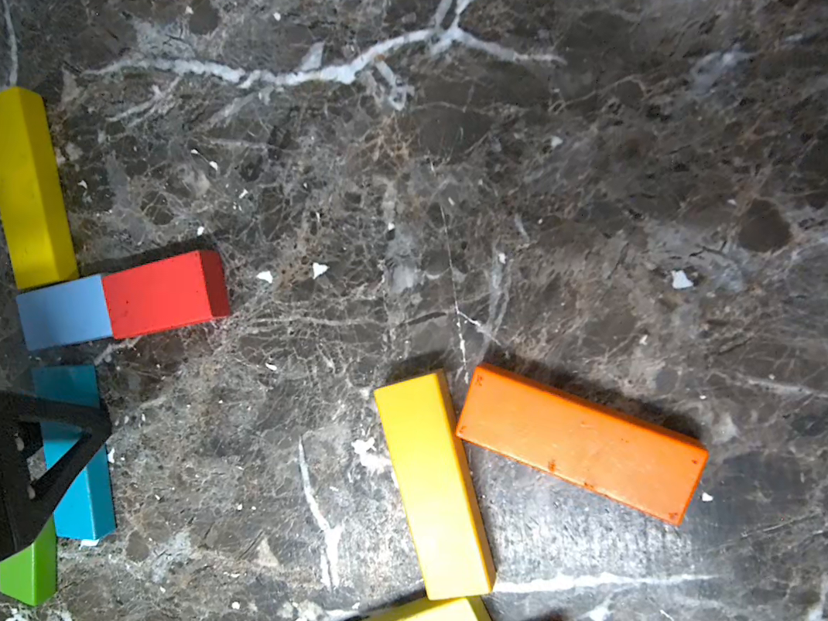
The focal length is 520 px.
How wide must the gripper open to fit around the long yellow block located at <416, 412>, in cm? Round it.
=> It's about 3 cm across.
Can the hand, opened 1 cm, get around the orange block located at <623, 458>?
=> no
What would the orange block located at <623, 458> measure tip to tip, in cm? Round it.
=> About 9 cm.
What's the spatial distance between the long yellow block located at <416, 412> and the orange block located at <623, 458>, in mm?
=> Roughly 80 mm.
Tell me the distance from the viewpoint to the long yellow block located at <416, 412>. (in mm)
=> Looks like 215 mm.
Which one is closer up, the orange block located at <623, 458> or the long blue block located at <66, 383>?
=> The orange block is the nearer one.
